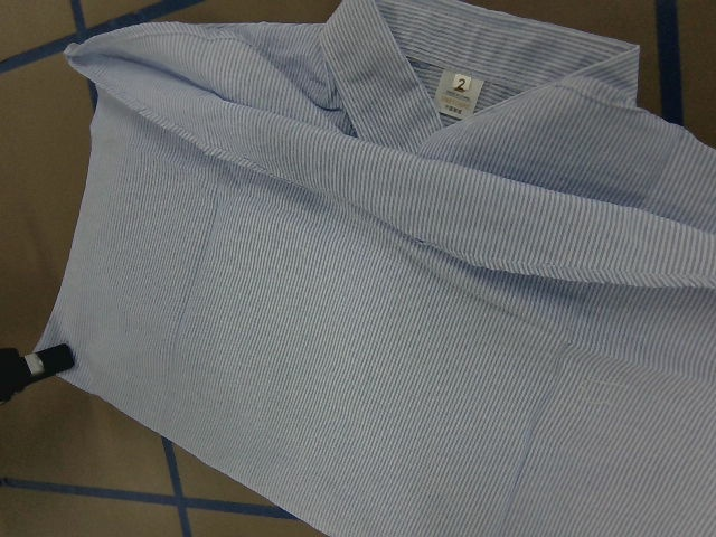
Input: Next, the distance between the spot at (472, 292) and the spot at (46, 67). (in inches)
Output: 14.8 inches
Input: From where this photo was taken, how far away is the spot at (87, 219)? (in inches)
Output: 16.2 inches
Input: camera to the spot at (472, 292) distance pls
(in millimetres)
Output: 303 millimetres
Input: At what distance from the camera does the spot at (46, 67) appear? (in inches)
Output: 16.2 inches
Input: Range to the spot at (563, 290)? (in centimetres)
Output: 28.8 centimetres
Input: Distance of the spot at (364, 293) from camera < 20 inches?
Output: yes
